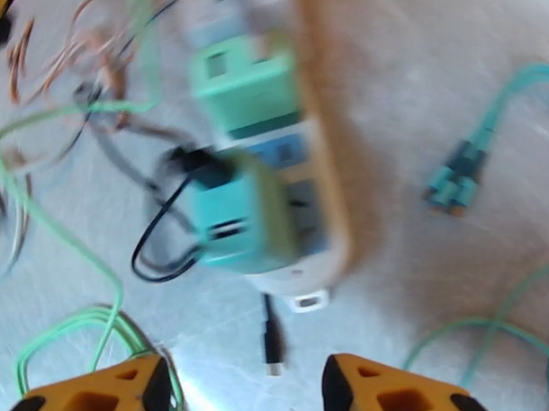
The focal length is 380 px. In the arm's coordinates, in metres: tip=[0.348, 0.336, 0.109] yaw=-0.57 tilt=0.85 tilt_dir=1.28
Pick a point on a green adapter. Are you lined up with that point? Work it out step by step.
Green adapter: at (247, 91)
Going straight down, the gripper lands at: (310, 327)
Error right in the image ≈ -0.012 m
Error up in the image ≈ 0.096 m
Image right, in the arm's axes = (cos(yaw), sin(yaw)) = (cos(-0.57), sin(-0.57)) = (0.842, -0.540)
Image up, in the arm's axes = (-sin(yaw), cos(yaw)) = (0.540, 0.842)
Move = error right × image right + error up × image up = -0.012 × (0.842, -0.540) + 0.096 × (0.540, 0.842) = (0.042, 0.087) m
New position = tip + move = (0.348, 0.336) + (0.042, 0.087) = (0.390, 0.423) m
Length of the move = √(0.042² + 0.087²) = 0.097 m
Lined up (within 0.02 m)? 0.097 ≥ 0.02, so no
